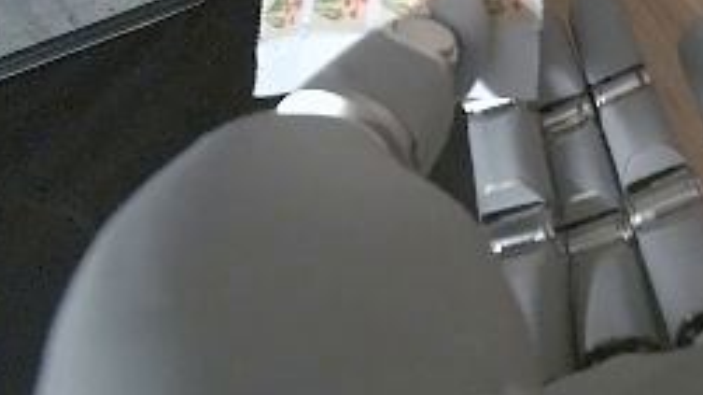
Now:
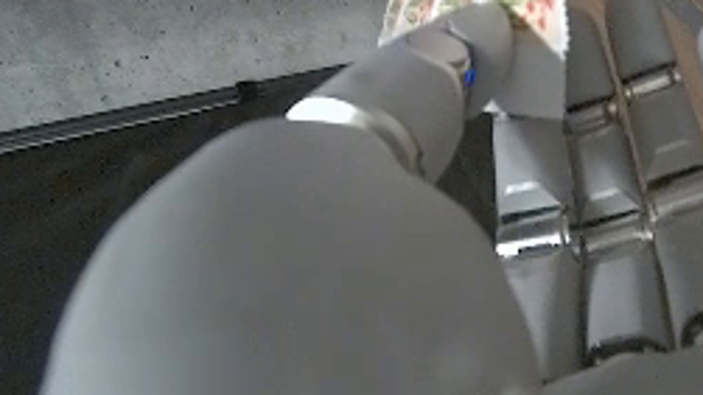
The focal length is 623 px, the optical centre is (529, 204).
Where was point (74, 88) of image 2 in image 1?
[38, 11]
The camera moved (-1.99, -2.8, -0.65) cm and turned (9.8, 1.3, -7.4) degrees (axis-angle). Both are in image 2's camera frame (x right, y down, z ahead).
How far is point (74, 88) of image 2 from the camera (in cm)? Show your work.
Match in image 1: (38, 11)
Lens distortion: small, but non-square pixels can throw off triangulation
Depth ~ 82.2 cm
